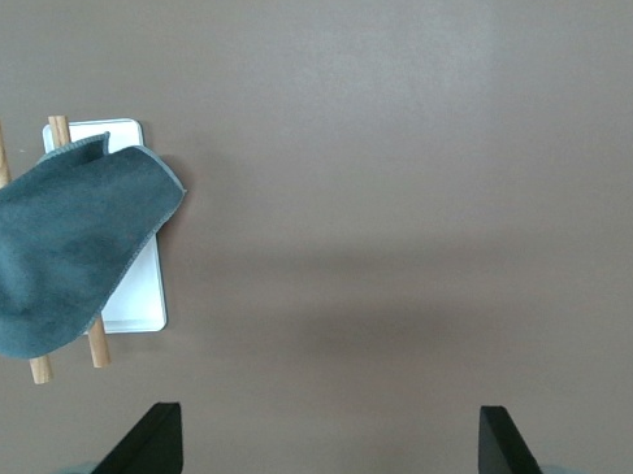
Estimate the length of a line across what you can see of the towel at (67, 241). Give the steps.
Physical size ≈ 13.3 cm
Edge pixels: (19, 177), (108, 297)
Size in pixels = sqrt((108 - 19)^2 + (297 - 177)^2) = 149 px
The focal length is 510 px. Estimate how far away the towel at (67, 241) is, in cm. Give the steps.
Depth = focal length * physical size / size in pixels = 510 * 13.3 / 149 = 45.5 cm
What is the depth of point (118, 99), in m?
0.54
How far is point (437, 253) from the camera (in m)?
0.56
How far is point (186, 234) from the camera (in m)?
0.56
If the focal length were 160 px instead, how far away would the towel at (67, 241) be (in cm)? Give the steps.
Depth = focal length * physical size / size in pixels = 160 * 13.3 / 149 = 14.3 cm
